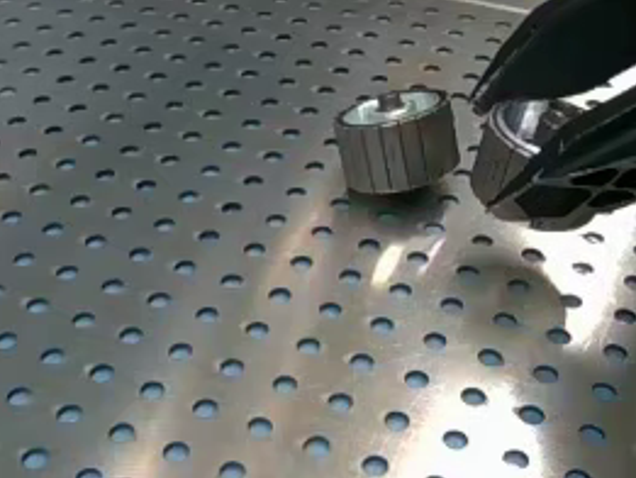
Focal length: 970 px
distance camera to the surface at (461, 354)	24.4 cm
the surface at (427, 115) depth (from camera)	27.4 cm
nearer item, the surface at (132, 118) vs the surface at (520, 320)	The surface at (520, 320)
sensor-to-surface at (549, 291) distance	26.2 cm
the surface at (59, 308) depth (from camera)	25.7 cm
